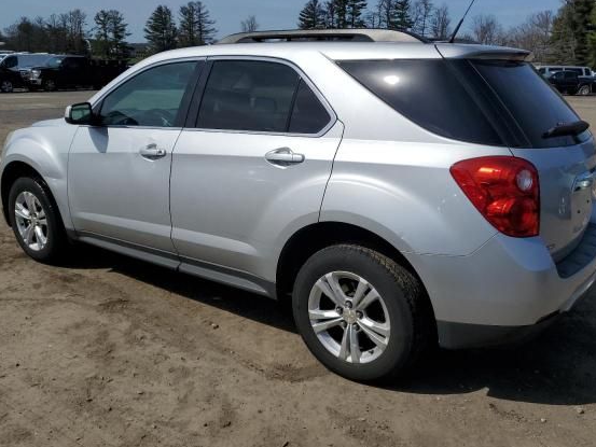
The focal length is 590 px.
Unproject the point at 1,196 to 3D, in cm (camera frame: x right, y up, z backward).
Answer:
(-262, 24, -518)

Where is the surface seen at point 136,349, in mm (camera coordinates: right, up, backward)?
(-975, -760, -3561)

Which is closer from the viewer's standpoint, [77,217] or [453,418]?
[453,418]

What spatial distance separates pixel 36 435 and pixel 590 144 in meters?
3.33

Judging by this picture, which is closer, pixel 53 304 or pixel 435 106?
pixel 435 106

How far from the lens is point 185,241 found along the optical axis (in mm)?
3789

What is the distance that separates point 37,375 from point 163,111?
1.84m

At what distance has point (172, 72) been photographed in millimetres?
4016

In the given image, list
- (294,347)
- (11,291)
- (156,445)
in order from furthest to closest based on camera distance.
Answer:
(11,291) → (294,347) → (156,445)

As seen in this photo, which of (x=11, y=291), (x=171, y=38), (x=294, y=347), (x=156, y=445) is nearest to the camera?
(x=156, y=445)

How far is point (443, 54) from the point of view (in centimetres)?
296

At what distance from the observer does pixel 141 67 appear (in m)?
4.22

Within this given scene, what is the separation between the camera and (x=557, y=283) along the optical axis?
2819 millimetres

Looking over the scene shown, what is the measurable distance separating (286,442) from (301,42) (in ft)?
7.26

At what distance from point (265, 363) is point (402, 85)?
1734 millimetres

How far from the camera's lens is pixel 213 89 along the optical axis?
3739mm

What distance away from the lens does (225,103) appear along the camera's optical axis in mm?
3656

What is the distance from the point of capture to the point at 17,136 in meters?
4.93

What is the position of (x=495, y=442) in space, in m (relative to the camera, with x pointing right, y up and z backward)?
(0.91, -1.01, -2.75)

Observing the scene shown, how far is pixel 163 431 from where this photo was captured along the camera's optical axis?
280 cm

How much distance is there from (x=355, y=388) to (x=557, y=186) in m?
1.46

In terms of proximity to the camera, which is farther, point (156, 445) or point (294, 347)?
point (294, 347)

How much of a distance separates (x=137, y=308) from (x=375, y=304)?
1.86m
